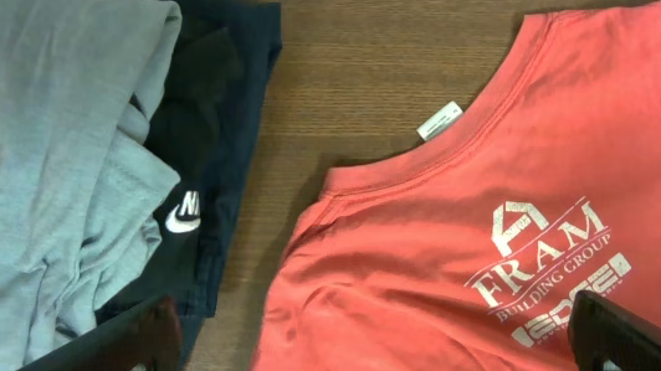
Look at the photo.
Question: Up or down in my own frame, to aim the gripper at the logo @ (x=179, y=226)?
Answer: down

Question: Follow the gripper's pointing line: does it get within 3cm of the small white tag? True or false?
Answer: false

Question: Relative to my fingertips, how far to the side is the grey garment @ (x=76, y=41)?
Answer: 14.6cm to the left

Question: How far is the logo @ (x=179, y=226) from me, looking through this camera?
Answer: roughly 23.6cm

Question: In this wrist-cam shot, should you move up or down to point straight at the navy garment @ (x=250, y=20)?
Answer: up

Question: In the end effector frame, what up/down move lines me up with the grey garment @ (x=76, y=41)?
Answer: 4.4cm up

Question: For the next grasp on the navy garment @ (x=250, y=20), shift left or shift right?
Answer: left

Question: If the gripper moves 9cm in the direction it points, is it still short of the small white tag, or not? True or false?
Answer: true

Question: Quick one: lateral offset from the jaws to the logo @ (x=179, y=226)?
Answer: 11.5cm to the left

